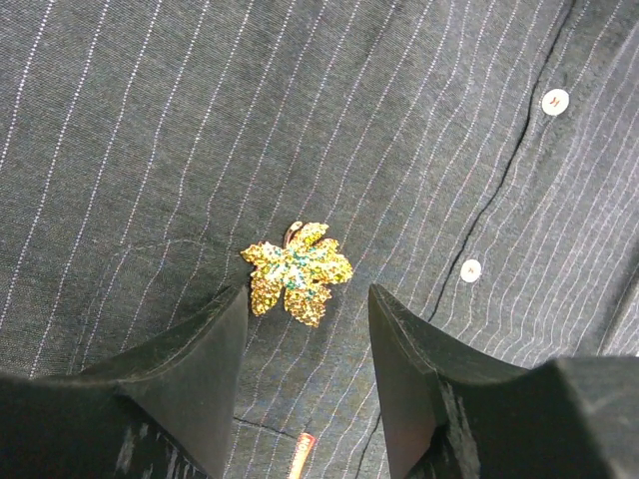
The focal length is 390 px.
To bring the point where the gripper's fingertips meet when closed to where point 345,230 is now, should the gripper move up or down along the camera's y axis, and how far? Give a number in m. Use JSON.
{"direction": "up", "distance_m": 0.024}

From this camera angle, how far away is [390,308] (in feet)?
0.376

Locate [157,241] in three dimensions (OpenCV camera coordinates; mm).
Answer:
(-55, 0, 130)

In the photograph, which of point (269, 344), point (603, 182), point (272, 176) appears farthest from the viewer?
point (603, 182)

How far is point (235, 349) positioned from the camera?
0.127m

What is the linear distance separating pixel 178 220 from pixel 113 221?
0.77 inches

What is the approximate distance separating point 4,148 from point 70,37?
3.5 centimetres

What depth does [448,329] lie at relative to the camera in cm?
20.7

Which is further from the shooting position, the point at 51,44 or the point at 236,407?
the point at 236,407

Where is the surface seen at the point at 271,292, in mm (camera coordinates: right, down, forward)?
(-20, 20, 153)

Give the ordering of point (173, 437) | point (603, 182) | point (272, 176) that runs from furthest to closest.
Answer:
point (603, 182) > point (272, 176) > point (173, 437)

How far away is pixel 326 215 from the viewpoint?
0.157 m

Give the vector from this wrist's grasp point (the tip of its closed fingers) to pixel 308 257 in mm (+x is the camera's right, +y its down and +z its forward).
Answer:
(0, -13, 7)

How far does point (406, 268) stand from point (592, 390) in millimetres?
150

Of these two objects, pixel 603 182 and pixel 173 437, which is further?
pixel 603 182

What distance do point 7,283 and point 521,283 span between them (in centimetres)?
23.3

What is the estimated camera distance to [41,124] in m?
0.107

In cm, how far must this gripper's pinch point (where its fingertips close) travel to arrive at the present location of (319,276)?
1.4

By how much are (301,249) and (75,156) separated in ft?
0.266

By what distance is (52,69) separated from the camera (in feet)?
0.345

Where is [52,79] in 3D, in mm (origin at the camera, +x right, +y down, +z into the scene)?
(-74, -44, 106)

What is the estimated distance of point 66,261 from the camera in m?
0.119

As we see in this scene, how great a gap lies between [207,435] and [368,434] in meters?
0.133

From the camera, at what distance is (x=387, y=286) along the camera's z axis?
18.0 centimetres

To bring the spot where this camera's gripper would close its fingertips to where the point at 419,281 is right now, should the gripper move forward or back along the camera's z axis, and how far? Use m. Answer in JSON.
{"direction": "forward", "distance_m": 0.038}

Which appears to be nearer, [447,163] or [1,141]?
[1,141]

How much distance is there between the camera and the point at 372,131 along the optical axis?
0.153 meters
